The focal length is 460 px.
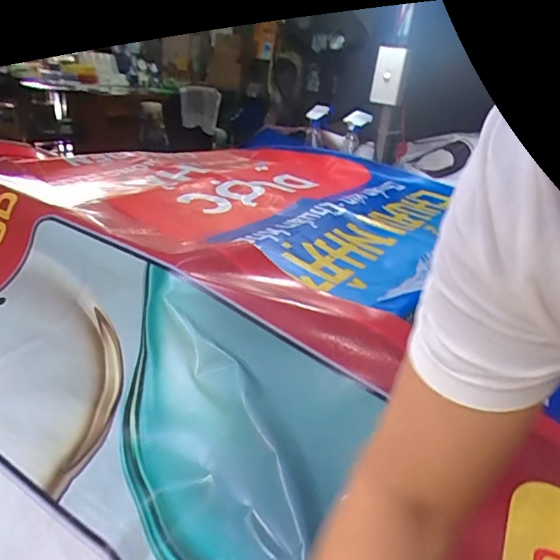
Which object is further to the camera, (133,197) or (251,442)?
(133,197)

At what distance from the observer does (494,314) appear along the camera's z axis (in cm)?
21.7

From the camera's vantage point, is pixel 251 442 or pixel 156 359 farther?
pixel 156 359

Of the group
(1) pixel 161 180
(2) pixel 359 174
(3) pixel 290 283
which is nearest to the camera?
(3) pixel 290 283

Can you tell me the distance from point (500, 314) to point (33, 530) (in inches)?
15.59

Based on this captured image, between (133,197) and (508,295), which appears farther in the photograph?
(133,197)

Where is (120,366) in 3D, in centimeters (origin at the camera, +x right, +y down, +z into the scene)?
(-19.1, 10.3, 55.0)

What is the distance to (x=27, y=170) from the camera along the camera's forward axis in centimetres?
83.2

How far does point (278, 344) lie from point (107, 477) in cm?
21.9

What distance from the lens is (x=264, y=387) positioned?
502mm

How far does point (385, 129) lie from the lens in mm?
1154

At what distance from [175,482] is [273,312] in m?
0.215

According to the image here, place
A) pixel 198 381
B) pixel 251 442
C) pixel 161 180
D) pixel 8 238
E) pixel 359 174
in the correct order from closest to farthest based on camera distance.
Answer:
pixel 251 442, pixel 198 381, pixel 8 238, pixel 161 180, pixel 359 174

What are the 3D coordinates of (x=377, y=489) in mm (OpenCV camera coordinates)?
(59, 128, 281)

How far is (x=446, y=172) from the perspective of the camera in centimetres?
124.7

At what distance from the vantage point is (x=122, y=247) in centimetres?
60.1

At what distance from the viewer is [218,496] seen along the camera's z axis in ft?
1.396

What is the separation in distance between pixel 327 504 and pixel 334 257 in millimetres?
379

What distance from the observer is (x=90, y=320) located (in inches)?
23.76

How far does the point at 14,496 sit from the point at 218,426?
0.624 ft

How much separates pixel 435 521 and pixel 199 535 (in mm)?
212

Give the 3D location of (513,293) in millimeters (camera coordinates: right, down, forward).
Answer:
(105, 6, 208)

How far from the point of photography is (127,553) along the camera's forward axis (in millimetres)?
368
